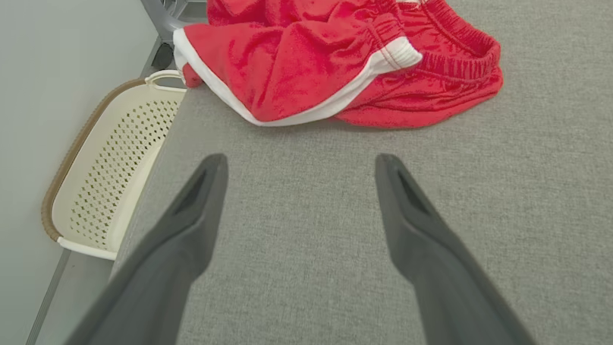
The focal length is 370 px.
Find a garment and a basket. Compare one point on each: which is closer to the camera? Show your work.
Garment: pixel (369, 56), depth ≈ 24.4 cm
Basket: pixel (102, 174), depth ≈ 61.9 cm
Comparison: 24.4 < 61.9
Answer: garment
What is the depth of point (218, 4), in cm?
31.8
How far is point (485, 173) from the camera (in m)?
0.243
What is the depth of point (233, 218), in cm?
26.0
